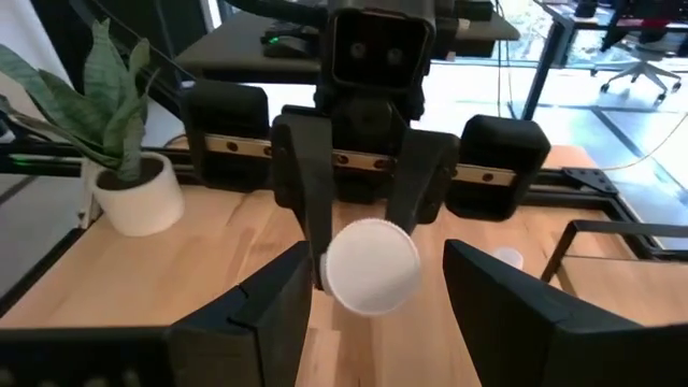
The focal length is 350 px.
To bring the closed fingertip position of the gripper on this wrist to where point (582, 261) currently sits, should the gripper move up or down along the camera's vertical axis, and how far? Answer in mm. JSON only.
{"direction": "down", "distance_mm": 29}

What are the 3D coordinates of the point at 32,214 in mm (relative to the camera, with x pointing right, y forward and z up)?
(-450, 487, -28)

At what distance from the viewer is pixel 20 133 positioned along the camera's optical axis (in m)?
0.59

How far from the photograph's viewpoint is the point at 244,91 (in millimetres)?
172

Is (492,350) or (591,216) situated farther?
(591,216)

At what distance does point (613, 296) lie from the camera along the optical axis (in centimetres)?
22.0

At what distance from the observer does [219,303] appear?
66 millimetres

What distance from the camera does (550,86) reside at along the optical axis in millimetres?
2902

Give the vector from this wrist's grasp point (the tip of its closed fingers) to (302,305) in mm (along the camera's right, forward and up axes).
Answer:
(-23, -20, -10)

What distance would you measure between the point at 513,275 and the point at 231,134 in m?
0.15

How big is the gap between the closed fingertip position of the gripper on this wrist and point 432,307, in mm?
297

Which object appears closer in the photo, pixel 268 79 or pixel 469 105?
pixel 268 79

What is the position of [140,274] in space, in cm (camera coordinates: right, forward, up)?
(-24.8, 40.7, -9.4)

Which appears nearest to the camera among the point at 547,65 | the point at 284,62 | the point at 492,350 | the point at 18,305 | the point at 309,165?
the point at 492,350

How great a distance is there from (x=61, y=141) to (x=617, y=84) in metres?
3.72

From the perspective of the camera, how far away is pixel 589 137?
2292mm

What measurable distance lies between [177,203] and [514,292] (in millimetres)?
490

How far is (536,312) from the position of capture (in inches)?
2.48

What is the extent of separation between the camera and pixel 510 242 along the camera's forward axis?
45.2 centimetres

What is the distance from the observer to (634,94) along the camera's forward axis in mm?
2789

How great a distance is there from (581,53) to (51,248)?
366.5 cm

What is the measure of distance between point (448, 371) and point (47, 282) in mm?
451

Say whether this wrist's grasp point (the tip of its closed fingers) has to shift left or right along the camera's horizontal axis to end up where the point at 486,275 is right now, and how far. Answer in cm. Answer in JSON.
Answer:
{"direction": "right", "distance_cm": 2.0}

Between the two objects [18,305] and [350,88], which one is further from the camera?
[18,305]

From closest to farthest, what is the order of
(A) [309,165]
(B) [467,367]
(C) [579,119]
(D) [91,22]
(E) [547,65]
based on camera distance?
(A) [309,165] → (B) [467,367] → (D) [91,22] → (E) [547,65] → (C) [579,119]

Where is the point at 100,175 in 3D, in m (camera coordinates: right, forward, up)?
(-0.318, 0.437, 0.024)

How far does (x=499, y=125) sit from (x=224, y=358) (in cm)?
17.8
